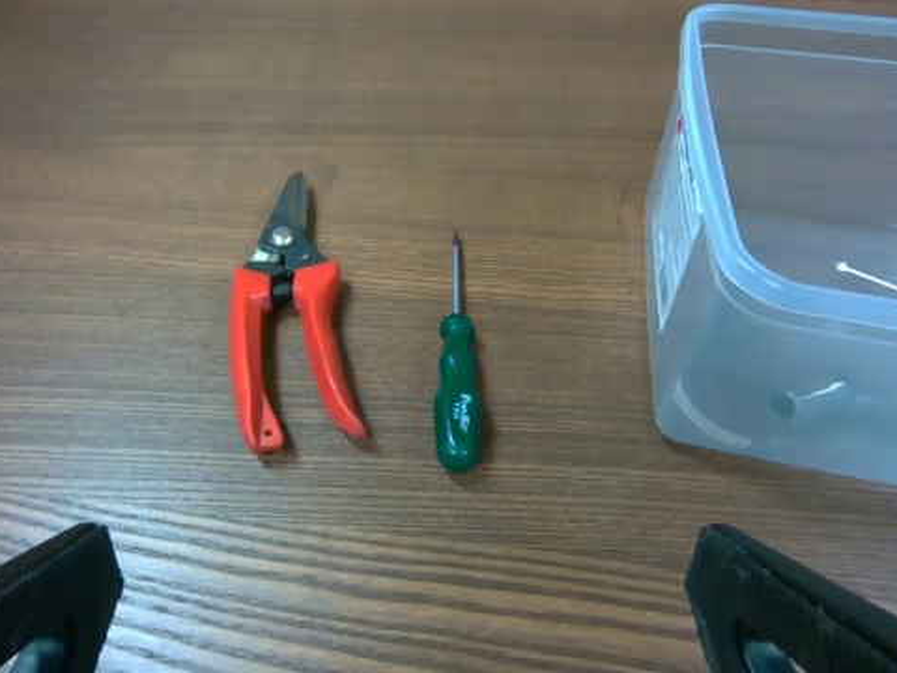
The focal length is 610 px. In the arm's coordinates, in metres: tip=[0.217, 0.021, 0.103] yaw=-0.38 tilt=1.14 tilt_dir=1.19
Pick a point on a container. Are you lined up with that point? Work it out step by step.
Container: at (828, 174)
Where the gripper would land, going straight down: below the image
Error right in the image ≈ 0.214 m
Error up in the image ≈ 0.227 m
Image right, in the arm's axes = (cos(yaw), sin(yaw)) = (cos(-0.38), sin(-0.38)) = (0.929, -0.371)
Image up, in the arm's axes = (-sin(yaw), cos(yaw)) = (0.371, 0.929)
Move = error right * image right + error up * image up = 0.214 * (0.929, -0.371) + 0.227 * (0.371, 0.929) = (0.283, 0.131) m
Goal = tip + move = (0.217, 0.021) + (0.283, 0.131) = (0.500, 0.152) m
Length of the move = sqrt(0.283^2 + 0.131^2) = 0.312 m
Lined up (within 0.02 m)? 0.312 >= 0.02, so no
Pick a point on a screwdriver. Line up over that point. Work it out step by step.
Screwdriver: at (458, 400)
Where the gripper would land, going straight down: below the image
Error right in the image ≈ 0.019 m
Error up in the image ≈ 0.095 m
Image right, in the arm's axes = (cos(yaw), sin(yaw)) = (cos(-0.38), sin(-0.38)) = (0.929, -0.371)
Image up, in the arm's axes = (-sin(yaw), cos(yaw)) = (0.371, 0.929)
Move = error right * image right + error up * image up = 0.019 * (0.929, -0.371) + 0.095 * (0.371, 0.929) = (0.053, 0.081) m
Goal = tip + move = (0.217, 0.021) + (0.053, 0.081) = (0.270, 0.102) m
Length of the move = sqrt(0.053^2 + 0.081^2) = 0.097 m
Lined up before the move (within 0.02 m)? 0.097 >= 0.02, so no
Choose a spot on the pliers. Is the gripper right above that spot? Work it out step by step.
Pliers: at (288, 273)
Where the gripper would land, going straight down: below the image
Error right in the image ≈ -0.057 m
Error up in the image ≈ 0.171 m
Image right, in the arm's axes = (cos(yaw), sin(yaw)) = (cos(-0.38), sin(-0.38)) = (0.929, -0.371)
Image up, in the arm's axes = (-sin(yaw), cos(yaw)) = (0.371, 0.929)
Move = error right * image right + error up * image up = -0.057 * (0.929, -0.371) + 0.171 * (0.371, 0.929) = (0.010, 0.180) m
Goal = tip + move = (0.217, 0.021) + (0.010, 0.180) = (0.227, 0.201) m
Length of the move = sqrt(0.010^2 + 0.180^2) = 0.180 m
Lined up (within 0.02 m)? 0.180 >= 0.02, so no
